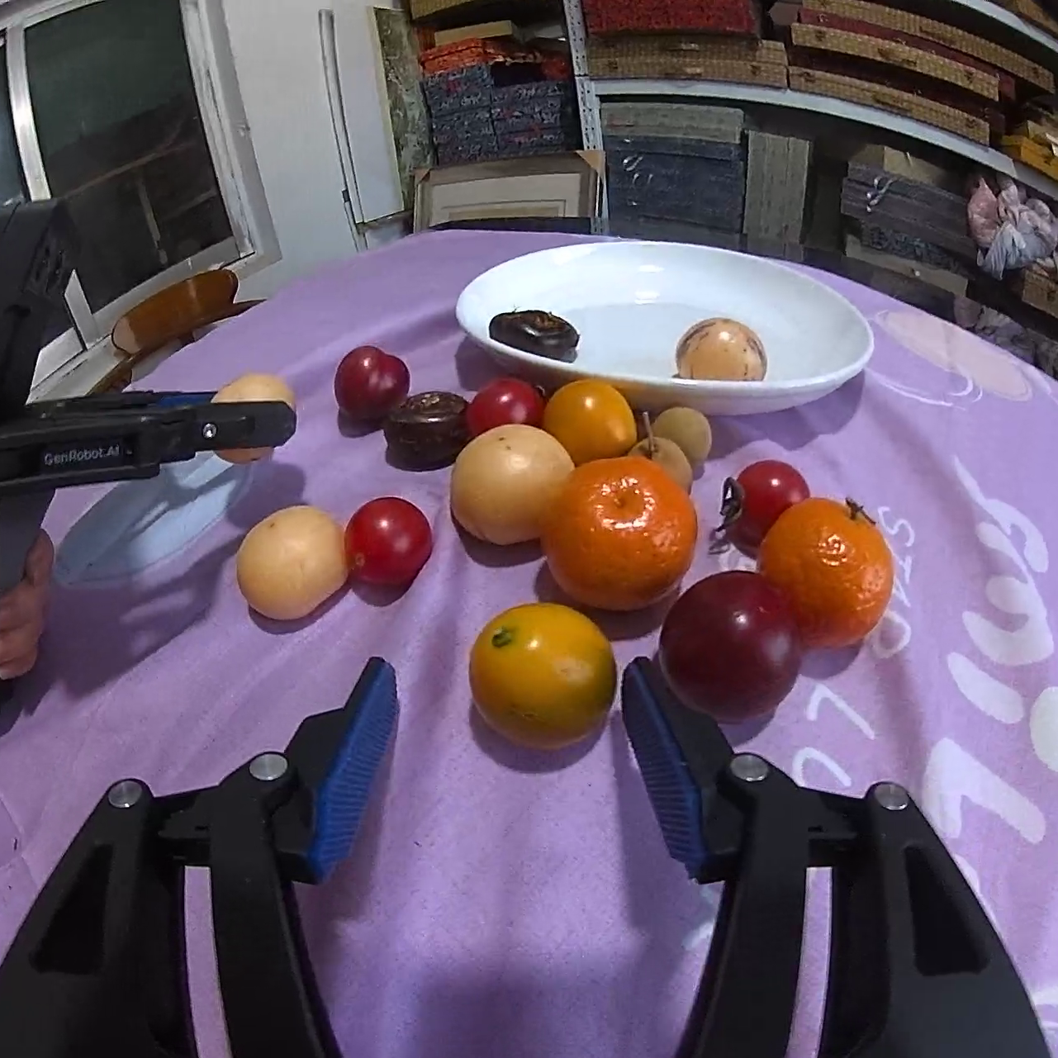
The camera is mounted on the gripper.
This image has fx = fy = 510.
If a wiper moved leftward across the whole photo, which would it pass later, the dark fruit near x=732, y=654 or the tomato near x=388, y=534?
Answer:
the tomato
If a detector's box slid from the orange fruit near x=622, y=527 onto the tomato near x=388, y=534 by mistake, did it slide left or right?
Answer:
left
If this photo were cut into a left photo and a right photo, which one, left or right, would the dark fruit near x=732, y=654 mostly be missing from?
Answer:
left
